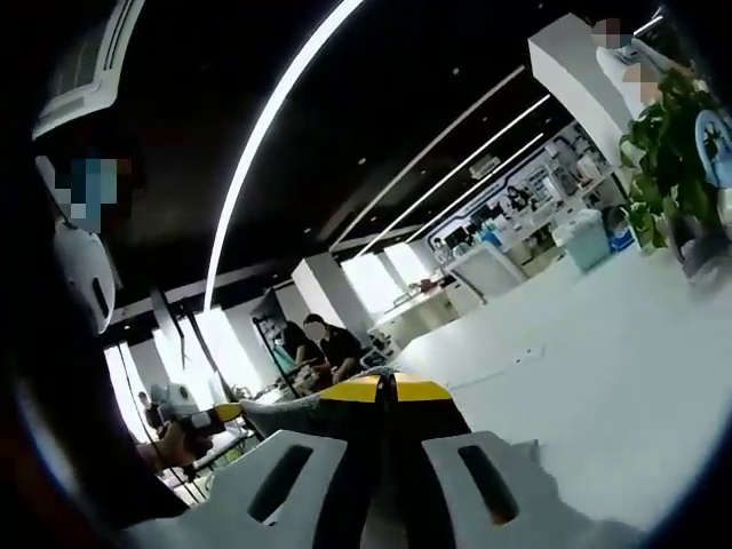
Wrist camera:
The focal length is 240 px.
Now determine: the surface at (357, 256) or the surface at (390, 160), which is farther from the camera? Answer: surface at (357, 256)
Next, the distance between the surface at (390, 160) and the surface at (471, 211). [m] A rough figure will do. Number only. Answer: 2.4
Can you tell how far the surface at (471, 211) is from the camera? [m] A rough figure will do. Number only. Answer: 4.9
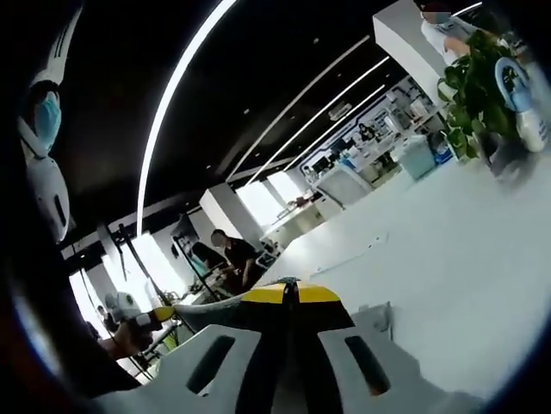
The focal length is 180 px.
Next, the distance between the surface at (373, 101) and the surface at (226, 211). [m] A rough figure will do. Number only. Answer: 5.3
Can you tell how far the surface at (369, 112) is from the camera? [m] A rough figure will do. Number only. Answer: 4.6
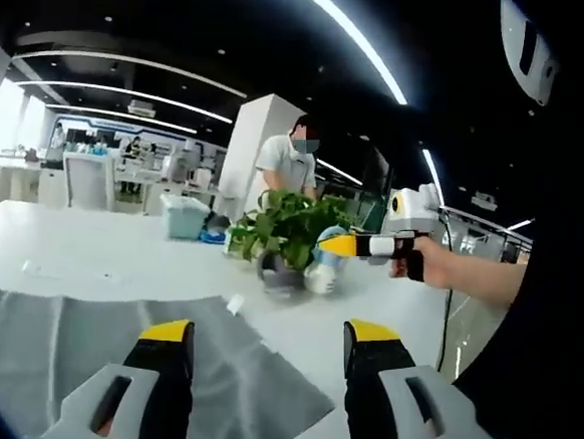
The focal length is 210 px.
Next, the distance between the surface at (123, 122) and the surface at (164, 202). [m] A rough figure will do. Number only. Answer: 5.9
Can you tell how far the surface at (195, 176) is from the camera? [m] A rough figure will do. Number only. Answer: 3.2
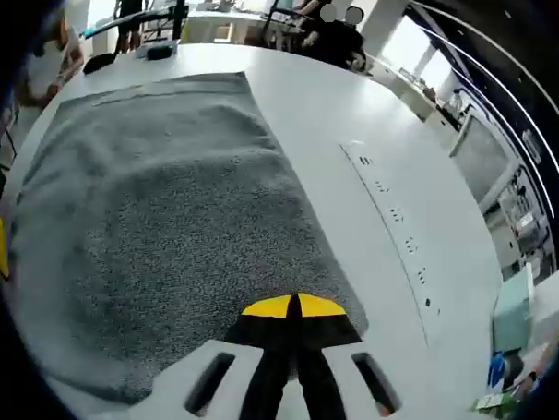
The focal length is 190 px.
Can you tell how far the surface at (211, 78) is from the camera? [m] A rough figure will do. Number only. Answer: 0.2
